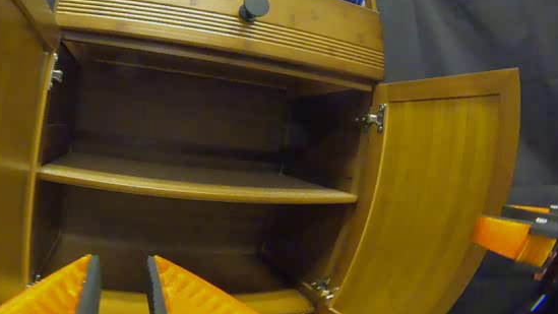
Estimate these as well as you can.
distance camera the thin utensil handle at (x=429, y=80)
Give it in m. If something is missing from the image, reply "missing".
missing
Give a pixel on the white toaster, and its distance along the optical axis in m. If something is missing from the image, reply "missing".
missing
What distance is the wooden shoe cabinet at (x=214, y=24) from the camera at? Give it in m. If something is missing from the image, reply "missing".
0.421
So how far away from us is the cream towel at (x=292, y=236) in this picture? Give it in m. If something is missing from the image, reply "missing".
missing
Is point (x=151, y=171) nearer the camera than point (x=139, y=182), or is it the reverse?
point (x=139, y=182)
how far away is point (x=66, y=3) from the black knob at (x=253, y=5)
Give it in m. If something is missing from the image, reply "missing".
0.266
